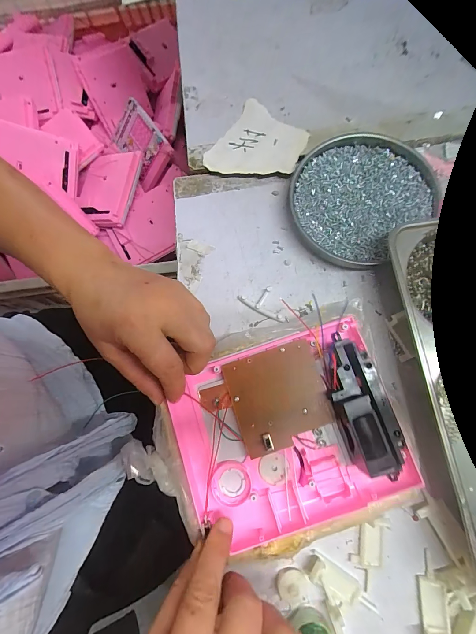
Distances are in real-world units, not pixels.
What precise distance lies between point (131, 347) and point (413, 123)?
0.360 metres

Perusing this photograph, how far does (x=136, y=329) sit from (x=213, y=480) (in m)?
0.134

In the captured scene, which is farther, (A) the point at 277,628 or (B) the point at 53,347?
(B) the point at 53,347

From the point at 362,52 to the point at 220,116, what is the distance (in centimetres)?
17.9

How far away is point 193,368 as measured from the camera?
0.739 ft

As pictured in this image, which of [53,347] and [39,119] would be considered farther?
[39,119]

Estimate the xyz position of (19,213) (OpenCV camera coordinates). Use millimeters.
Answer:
(-180, -86, 249)

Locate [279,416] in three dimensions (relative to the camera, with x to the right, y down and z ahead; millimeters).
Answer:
(32, 78, 234)

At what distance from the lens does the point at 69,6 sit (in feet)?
2.571

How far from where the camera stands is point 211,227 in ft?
1.044

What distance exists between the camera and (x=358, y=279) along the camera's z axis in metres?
0.294

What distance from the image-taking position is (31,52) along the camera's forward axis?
2.258 ft

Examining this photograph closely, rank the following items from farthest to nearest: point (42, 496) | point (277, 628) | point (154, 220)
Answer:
point (154, 220), point (42, 496), point (277, 628)

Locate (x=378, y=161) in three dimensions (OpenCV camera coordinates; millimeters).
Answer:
(143, -158, 306)

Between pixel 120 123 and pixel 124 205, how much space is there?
25.9 centimetres

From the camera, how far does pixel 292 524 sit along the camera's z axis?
221 millimetres

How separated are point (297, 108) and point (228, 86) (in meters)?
0.085

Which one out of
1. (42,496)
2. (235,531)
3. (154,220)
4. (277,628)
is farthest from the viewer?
(154,220)

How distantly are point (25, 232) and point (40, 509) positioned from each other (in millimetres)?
201

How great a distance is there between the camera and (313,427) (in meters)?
0.231

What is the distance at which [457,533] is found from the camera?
0.233 meters

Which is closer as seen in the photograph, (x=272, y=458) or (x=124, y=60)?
(x=272, y=458)

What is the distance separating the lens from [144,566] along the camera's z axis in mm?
300
